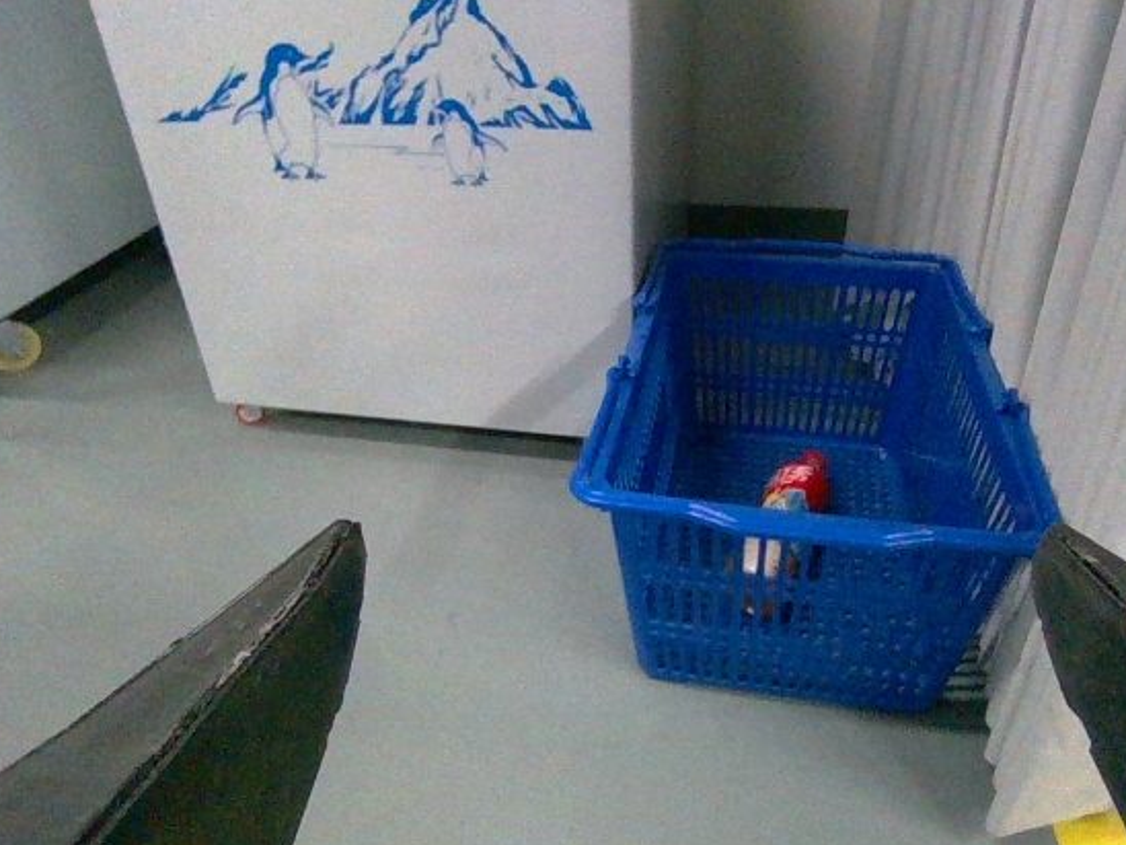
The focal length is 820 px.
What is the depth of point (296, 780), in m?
0.09
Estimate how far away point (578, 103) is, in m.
0.71
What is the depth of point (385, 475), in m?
0.93
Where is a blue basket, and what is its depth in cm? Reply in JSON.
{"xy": [872, 638], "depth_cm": 62.9}
